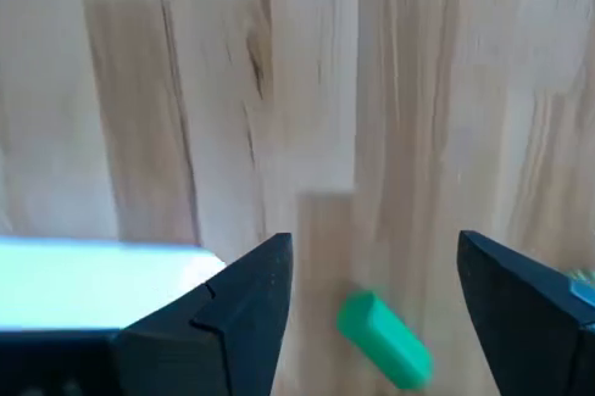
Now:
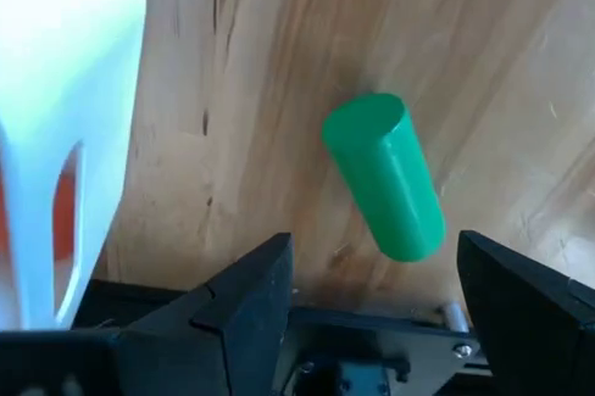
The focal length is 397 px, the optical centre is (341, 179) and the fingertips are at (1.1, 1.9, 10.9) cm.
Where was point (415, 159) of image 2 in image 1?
[394, 324]
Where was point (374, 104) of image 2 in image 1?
[361, 299]
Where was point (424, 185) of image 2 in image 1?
[408, 338]
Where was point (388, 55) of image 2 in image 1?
[360, 271]
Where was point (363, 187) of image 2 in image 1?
[370, 350]
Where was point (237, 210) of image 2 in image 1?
[299, 388]
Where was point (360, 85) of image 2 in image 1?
[351, 289]
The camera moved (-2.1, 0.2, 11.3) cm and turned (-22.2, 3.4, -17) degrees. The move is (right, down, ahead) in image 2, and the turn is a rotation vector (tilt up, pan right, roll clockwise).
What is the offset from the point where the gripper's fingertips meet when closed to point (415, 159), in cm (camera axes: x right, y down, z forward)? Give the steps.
Same point in image 1: (394, 324)
Lens distortion: small
With the camera's turn undone = (394, 324) rotated by (22.2, -3.4, 17) degrees = (348, 171)
Parallax in x = 348 - 415 = -67 px
Pixels from centre = 348 - 341 = 7 px
Depth = (focal length * move right - pixels from centre * move ahead) / parallax = (397 * (-2.1) - 7 * 11.3) / (-67) = (-833.7 - 79.1) / (-67) = -912.8 / (-67) = 13.6 cm
Right of the camera = (x - centre x) * depth / focal length = (415 - 341) * 13.6 / 397 = 2.5 cm
Down from the camera = (y - centre y) * depth / focal length = (159 - 179) * 13.6 / 397 = -0.7 cm
From the fingertips = (right, down, depth) - fingertips = (2.5, -0.7, 13.6) - (1.1, 1.9, 10.9) = (1.4, -2.6, 2.7) cm
Between the fingers? no
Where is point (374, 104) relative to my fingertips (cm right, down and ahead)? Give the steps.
Same point in image 1: (361, 299)
Lens distortion: small
With the camera's turn undone = (361, 299) rotated by (22.2, -3.4, 17) degrees = (325, 141)
Parallax in x = 325 - 374 = -49 px
Pixels from centre = 325 - 341 = -16 px
Depth = (focal length * move right - pixels from centre * move ahead) / parallax = (397 * (-2.1) - (-16) * 11.3) / (-49) = (-833.7 - (-180.8)) / (-49) = -652.9 / (-49) = 13.3 cm
Right of the camera = (x - centre x) * depth / focal length = (374 - 341) * 13.3 / 397 = 1.1 cm
Down from the camera = (y - centre y) * depth / focal length = (104 - 179) * 13.3 / 397 = -2.5 cm
From the fingertips = (right, down, depth) - fingertips = (1.1, -2.5, 13.3) - (1.1, 1.9, 10.9) = (0.0, -4.4, 2.4) cm
Between the fingers? no
